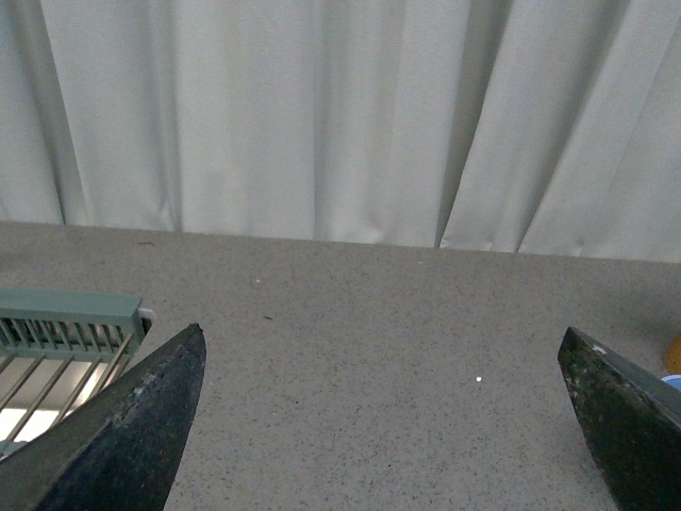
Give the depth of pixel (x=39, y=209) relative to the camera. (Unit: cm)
About 64.5 centimeters.
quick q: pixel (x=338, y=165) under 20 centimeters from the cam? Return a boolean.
False
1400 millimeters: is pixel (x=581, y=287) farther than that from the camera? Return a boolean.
False
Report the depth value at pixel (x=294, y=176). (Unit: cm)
About 59.3 centimeters.
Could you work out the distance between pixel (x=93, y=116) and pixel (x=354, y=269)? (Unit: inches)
About 15.9 inches.
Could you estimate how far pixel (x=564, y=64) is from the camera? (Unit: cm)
About 51.5 centimeters.
